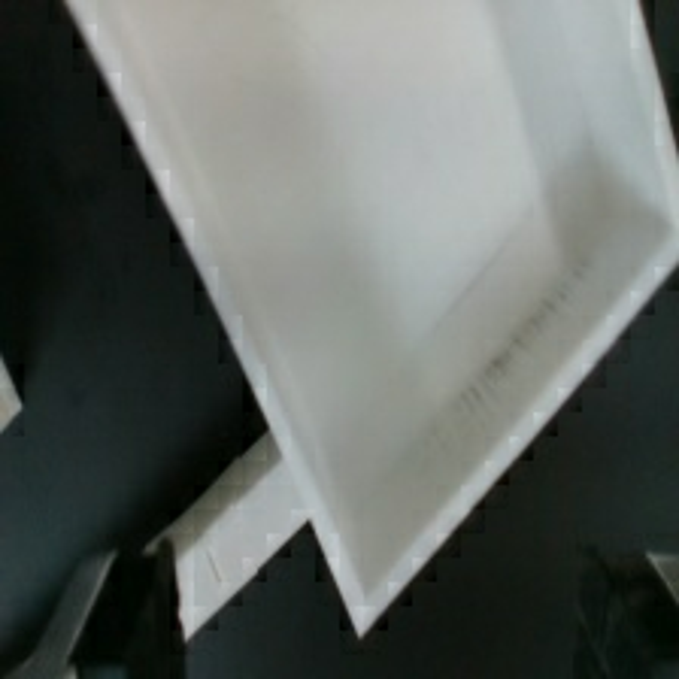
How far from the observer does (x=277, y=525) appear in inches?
8.00

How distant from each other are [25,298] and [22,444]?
38 mm

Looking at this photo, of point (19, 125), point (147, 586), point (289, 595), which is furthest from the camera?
point (289, 595)

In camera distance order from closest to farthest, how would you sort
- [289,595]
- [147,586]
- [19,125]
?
[147,586] < [19,125] < [289,595]

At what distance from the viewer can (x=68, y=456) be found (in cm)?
21.7

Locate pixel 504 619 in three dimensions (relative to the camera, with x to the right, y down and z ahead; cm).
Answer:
(8.8, 8.8, 26.3)

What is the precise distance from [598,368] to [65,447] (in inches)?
10.26

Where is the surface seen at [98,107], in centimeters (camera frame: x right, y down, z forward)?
(-10.2, -5.3, 20.0)

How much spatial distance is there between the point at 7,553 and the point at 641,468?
0.320 m

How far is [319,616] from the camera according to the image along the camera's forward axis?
0.246 m

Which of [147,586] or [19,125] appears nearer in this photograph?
[147,586]

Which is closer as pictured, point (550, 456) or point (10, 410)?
point (10, 410)

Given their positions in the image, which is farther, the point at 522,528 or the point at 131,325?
the point at 522,528

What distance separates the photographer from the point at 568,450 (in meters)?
0.254

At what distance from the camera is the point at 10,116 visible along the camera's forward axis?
195 mm

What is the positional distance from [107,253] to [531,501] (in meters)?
0.219

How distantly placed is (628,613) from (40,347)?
0.223 m

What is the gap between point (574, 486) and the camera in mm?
258

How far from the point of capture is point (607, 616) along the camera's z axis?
7.8 centimetres

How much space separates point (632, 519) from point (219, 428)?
0.224m

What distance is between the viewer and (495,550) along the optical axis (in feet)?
0.840

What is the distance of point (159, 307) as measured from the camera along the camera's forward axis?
0.214m

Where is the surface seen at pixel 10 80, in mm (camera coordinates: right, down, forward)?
(-135, -58, 193)
